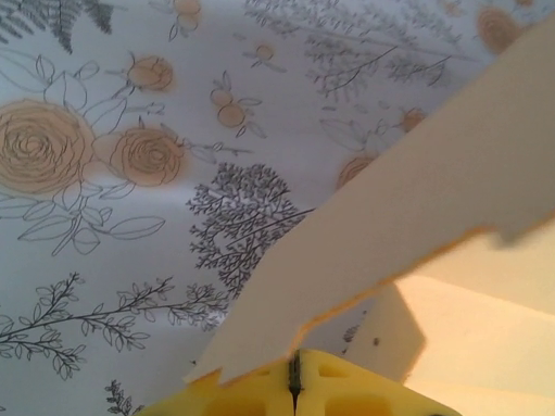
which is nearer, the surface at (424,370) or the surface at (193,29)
the surface at (424,370)
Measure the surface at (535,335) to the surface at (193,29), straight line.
8.0 in
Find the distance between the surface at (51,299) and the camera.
5.8 in
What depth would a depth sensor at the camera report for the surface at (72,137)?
6.6 in
